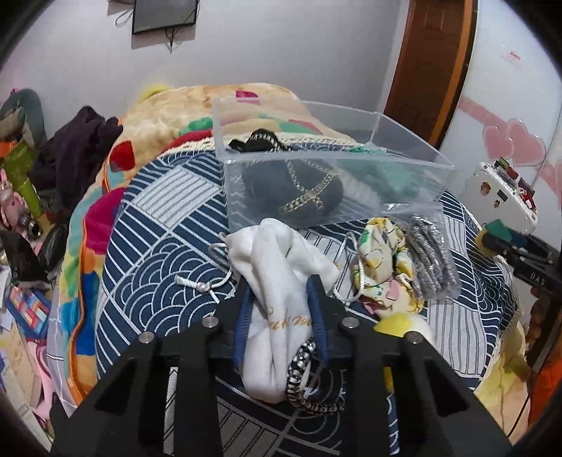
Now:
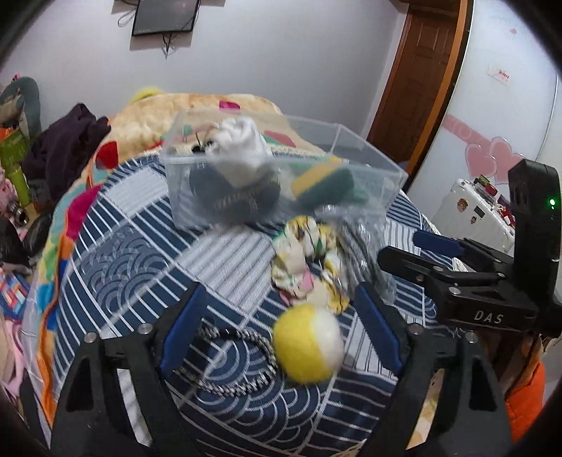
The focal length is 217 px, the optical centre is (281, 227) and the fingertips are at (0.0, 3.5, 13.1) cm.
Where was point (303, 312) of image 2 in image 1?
[397, 322]
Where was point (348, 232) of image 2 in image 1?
[419, 232]
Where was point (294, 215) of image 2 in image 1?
[362, 216]
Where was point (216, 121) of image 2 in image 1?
[247, 112]
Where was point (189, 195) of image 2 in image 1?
[245, 198]
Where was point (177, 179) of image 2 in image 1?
[236, 180]
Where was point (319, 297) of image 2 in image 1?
[402, 304]
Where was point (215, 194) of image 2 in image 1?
[278, 196]
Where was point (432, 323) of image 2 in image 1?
[486, 314]
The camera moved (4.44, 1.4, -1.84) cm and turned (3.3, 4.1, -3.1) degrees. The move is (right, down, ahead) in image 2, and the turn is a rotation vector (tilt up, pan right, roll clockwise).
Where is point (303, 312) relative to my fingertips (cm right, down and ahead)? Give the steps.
Match in image 1: (397, 322)
Lens distortion: too large to triangulate
Estimated depth ≈ 11.4 cm
Right of the camera ≈ 1.2 cm
Down from the camera ≈ 4.7 cm
From the fingertips = (right, down, depth) − fingertips = (1.2, 4.7, 11.4) − (0.0, 3.5, 13.1) = (1.2, 1.2, -1.7) cm
Is that point where the fingertips would close? yes
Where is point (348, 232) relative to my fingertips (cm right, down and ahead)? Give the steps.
Match in image 1: (419, 232)
Lens distortion: too large to triangulate
Estimated depth ≈ 17.6 cm
Right of the camera ≈ 5.6 cm
Down from the camera ≈ 0.4 cm
From the fingertips = (right, down, depth) − fingertips = (5.6, 0.4, 17.6) − (0.0, 3.5, 13.1) = (5.6, -3.1, 4.5) cm
Is that point where the fingertips would close? no
